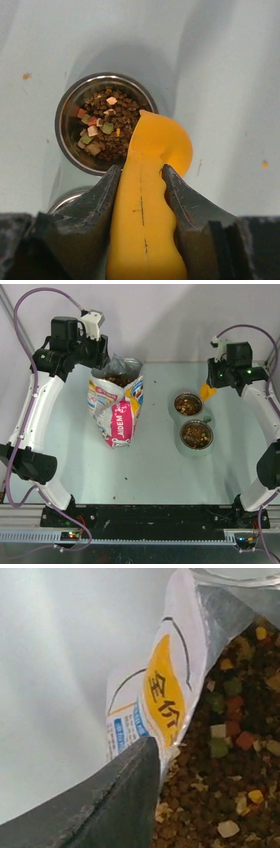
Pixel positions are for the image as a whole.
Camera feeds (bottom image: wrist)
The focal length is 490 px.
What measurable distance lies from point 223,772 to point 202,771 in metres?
0.016

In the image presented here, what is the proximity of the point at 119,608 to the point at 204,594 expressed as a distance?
294 millimetres

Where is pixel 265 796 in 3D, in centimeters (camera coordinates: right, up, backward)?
(9.1, -6.4, -34.5)

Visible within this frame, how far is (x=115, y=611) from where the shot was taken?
0.529 m

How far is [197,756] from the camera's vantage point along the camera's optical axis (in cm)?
36.9

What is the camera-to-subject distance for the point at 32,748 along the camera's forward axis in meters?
0.522

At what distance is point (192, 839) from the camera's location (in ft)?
1.112

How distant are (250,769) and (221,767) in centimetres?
2.2

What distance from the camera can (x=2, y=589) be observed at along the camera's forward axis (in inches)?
21.90

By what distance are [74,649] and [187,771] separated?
0.224 meters

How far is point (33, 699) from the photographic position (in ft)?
1.739

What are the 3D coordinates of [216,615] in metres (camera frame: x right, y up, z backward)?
(0.043, 0.052, -0.270)

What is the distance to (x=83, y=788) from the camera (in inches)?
4.31

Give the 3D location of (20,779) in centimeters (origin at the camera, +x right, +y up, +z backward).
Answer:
(-11.4, -7.1, -51.9)

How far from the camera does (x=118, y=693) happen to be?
1.167 feet

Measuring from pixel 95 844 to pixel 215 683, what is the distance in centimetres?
29.7

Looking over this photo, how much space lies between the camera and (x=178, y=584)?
0.237m

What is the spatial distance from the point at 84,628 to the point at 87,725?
0.340 feet

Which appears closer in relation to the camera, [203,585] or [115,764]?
[115,764]
